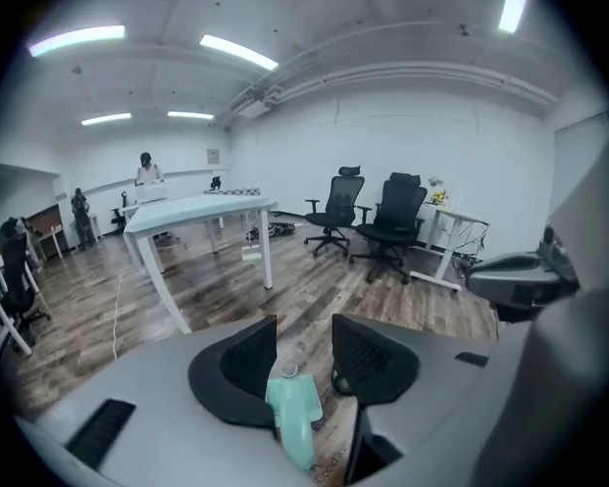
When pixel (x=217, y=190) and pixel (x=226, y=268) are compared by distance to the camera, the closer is pixel (x=226, y=268).
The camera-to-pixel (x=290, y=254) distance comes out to 1.84 meters.
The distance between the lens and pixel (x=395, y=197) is 1.53 meters.
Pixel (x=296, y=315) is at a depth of 0.98 meters.
